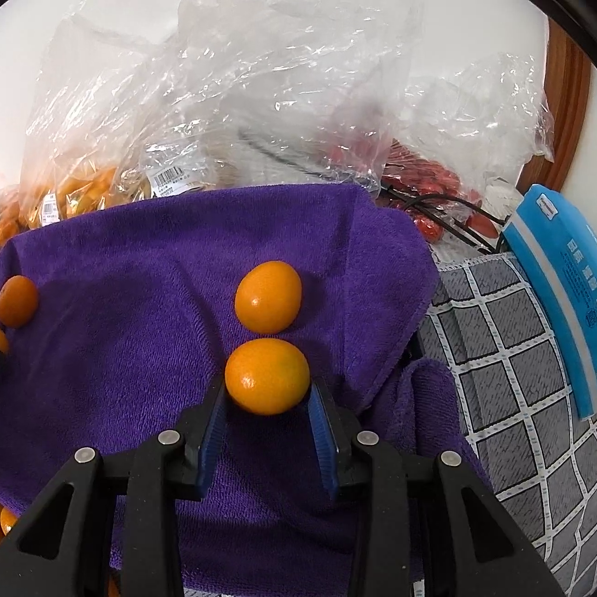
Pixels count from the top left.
Could you tell me whether the small orange near column 266, row 374 would fit into a gap 3.1 in wide? True or false? True
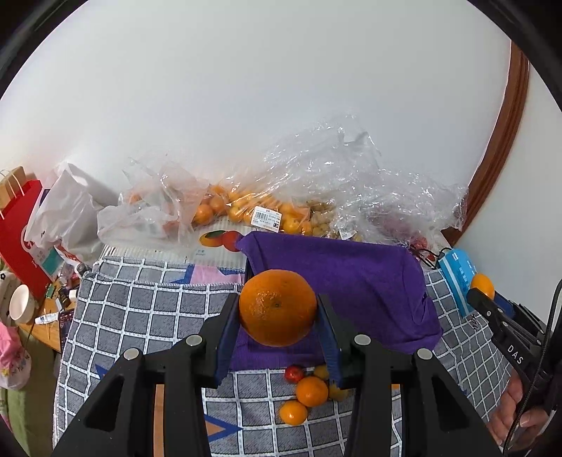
Could you tell me whether the big orange near column 278, row 300 would fit into a gap 2 in wide? True or false? True
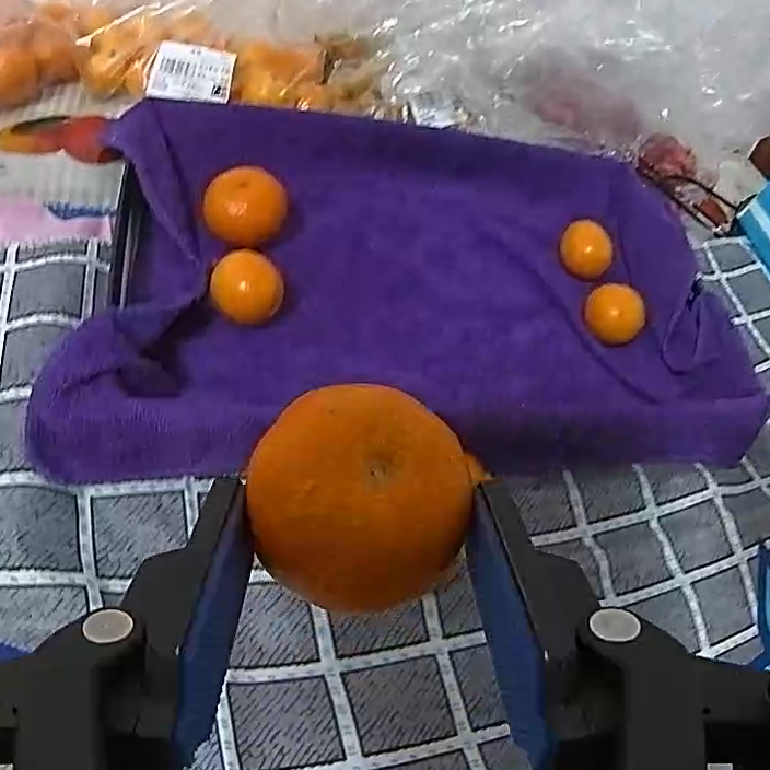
Could you tell me whether the large orange near column 360, row 488 would fit into a gap 2.3 in wide? True or false? True
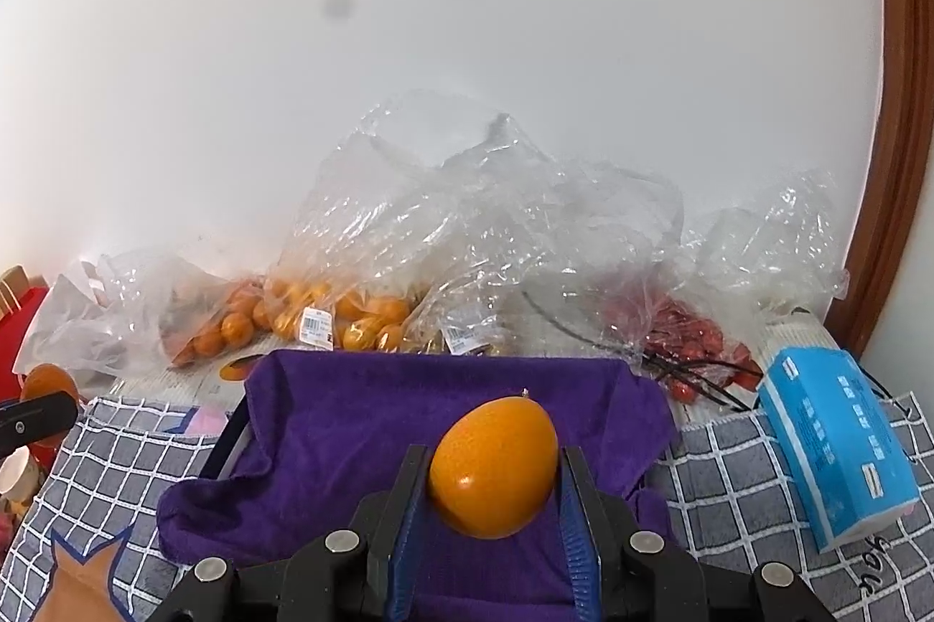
Could you tell me whether the smooth egg-shaped yellow-orange fruit near column 495, row 465 would fit into a gap 2 in wide? True or false? True
